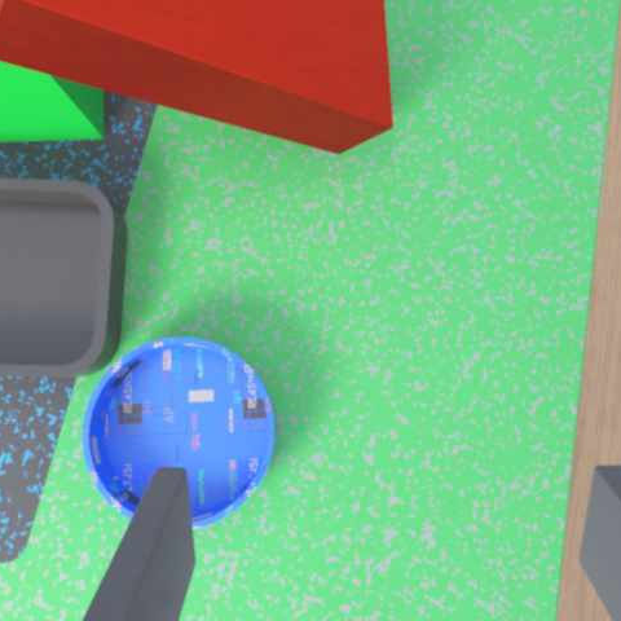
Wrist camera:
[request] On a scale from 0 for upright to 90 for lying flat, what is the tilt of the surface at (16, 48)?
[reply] roughly 0 degrees
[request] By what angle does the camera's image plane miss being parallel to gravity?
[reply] roughly 84 degrees
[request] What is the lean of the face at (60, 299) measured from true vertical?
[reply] roughly 90 degrees
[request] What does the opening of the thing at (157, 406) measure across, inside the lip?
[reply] roughly 83 millimeters
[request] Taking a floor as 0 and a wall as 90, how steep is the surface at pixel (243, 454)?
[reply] roughly 0 degrees
